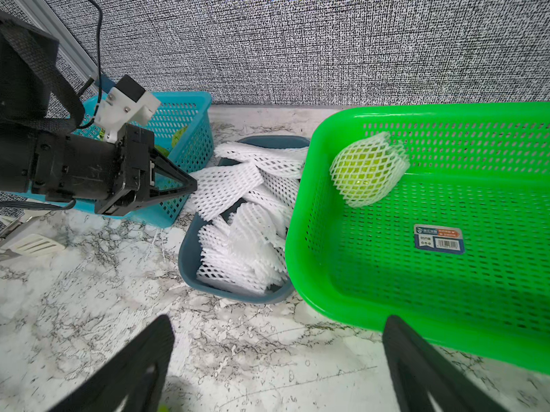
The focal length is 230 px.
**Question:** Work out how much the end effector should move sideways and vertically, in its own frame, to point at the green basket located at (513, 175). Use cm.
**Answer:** The alignment correction needed for the green basket located at (513, 175) in gripper coordinates is 31.7 cm to the right and 2.5 cm down.

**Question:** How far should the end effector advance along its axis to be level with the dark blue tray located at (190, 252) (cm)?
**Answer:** Close to 18.9 cm.

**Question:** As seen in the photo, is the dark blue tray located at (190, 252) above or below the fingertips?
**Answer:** In the photo, the dark blue tray located at (190, 252) is above the fingertips.

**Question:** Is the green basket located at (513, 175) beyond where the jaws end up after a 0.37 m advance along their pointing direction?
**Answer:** no

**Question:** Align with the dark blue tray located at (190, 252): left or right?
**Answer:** For the dark blue tray located at (190, 252), it's left.

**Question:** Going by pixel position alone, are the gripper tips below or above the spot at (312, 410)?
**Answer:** In the camera image, the gripper tips are above the spot at (312, 410).

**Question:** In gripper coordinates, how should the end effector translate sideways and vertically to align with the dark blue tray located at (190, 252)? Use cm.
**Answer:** To line the gripper up with the dark blue tray located at (190, 252) in its own frame, it should move 12.7 cm to the left and 11.3 cm down.

